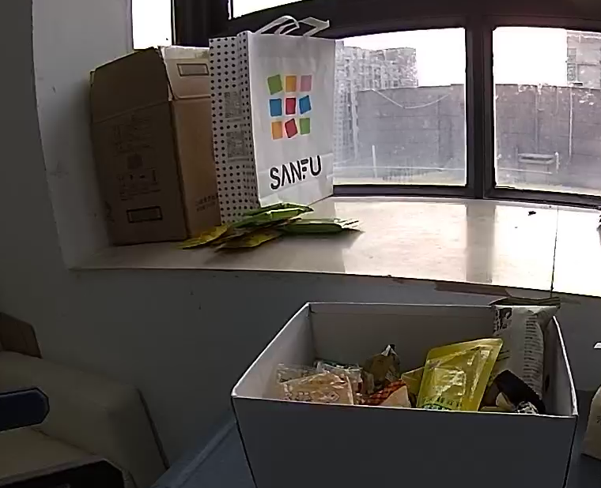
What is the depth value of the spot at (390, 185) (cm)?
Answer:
117.8
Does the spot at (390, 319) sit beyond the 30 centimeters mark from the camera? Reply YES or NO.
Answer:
YES.
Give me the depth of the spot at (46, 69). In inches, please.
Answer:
34.4
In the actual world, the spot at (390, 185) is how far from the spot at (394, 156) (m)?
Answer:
0.074
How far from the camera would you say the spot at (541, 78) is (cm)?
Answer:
94.8
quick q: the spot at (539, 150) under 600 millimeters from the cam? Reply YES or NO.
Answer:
NO.
